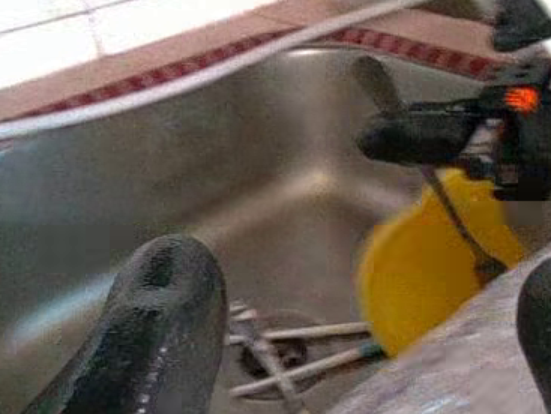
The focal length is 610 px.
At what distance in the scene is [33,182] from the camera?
0.433 meters

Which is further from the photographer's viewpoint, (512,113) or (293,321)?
(293,321)

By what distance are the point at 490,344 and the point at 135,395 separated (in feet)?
0.467

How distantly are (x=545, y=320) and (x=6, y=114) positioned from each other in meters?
0.429

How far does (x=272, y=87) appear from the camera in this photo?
53.0 centimetres

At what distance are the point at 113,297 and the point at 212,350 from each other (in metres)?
0.017

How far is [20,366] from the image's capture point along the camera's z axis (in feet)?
1.409

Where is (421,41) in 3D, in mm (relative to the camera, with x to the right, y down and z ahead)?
(122, -137, 501)

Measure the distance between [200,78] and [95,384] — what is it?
44.0 cm

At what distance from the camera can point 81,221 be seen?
1.522 feet

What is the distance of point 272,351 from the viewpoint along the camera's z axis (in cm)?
42.7

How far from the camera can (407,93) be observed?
50.0 centimetres

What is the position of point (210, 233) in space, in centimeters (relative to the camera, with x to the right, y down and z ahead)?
(-5.5, 2.4, 53.8)

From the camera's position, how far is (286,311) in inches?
18.20

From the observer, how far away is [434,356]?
7.00 inches

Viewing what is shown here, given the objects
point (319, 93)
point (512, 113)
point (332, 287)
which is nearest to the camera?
point (512, 113)

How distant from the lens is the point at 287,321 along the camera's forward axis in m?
0.453

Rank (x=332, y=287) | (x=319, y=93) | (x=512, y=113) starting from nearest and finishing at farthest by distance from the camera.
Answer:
(x=512, y=113), (x=332, y=287), (x=319, y=93)

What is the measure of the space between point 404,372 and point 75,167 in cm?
33.6

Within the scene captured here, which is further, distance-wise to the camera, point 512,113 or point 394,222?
point 394,222

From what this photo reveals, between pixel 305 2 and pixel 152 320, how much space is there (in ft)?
1.936

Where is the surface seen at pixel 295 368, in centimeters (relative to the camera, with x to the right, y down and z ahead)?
(1.4, 11.1, 41.1)

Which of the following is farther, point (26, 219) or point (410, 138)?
point (26, 219)
